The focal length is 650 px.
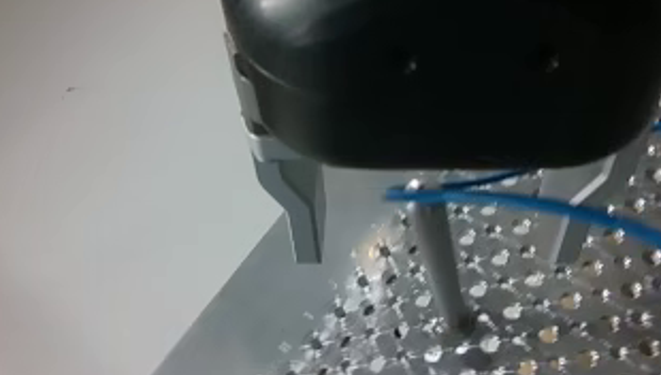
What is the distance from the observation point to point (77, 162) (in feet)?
4.17

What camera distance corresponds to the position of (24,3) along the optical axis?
147.2 cm

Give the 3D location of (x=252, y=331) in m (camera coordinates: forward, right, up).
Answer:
(0.336, -0.040, -0.075)

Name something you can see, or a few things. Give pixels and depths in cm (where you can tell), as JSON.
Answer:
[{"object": "cable", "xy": [585, 216]}, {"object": "thin post", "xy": [440, 271], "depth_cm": 23.3}]

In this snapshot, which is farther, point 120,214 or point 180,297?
point 120,214

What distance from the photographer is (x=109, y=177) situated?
48.82 inches

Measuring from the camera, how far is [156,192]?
1204 mm

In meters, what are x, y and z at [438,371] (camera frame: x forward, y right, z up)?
(0.305, 0.052, -0.089)

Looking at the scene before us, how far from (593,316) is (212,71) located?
3.563 ft

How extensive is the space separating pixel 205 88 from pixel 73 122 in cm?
26.8

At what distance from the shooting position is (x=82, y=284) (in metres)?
1.16

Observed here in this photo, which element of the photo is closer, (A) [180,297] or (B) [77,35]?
(A) [180,297]

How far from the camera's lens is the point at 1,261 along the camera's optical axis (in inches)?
48.09

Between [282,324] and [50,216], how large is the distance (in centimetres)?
102.5

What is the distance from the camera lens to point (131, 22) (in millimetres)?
1382

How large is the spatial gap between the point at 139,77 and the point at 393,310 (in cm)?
110.8

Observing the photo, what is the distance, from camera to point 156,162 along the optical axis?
123.1cm

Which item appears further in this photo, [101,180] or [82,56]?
[82,56]
